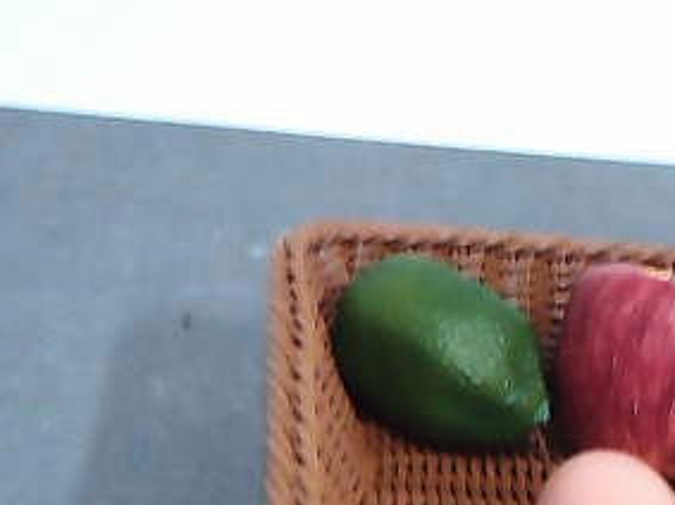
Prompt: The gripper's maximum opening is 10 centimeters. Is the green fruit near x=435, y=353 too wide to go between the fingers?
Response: No

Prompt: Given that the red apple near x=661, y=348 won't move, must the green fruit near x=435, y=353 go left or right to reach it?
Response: Right

